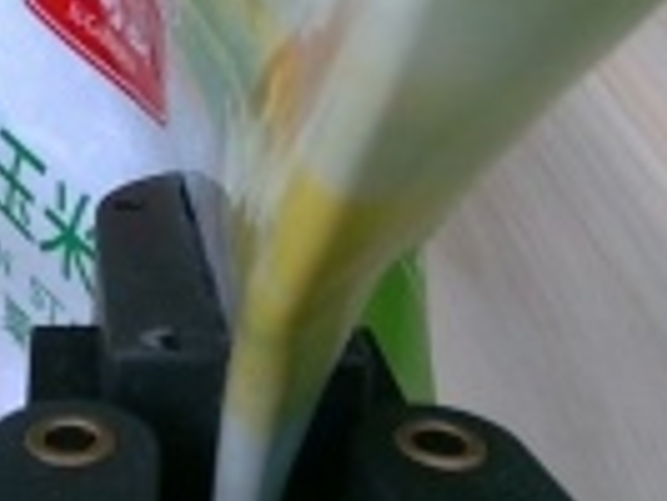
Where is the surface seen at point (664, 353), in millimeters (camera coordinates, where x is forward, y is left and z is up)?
(284, -75, -24)

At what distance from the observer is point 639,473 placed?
270 mm

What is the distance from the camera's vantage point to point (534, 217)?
0.981 ft

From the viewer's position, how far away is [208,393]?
0.258ft

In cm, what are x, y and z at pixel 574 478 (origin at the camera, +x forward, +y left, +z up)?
(26.9, -5.2, -5.1)

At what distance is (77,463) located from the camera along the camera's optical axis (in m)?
0.067

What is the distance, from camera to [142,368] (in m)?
0.077

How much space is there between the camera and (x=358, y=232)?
0.225ft

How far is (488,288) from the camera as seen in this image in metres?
0.290

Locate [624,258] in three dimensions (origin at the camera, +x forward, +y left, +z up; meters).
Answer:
(0.295, -0.070, -0.001)

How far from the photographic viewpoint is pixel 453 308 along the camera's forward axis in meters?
0.287

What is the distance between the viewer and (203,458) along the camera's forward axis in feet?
0.261
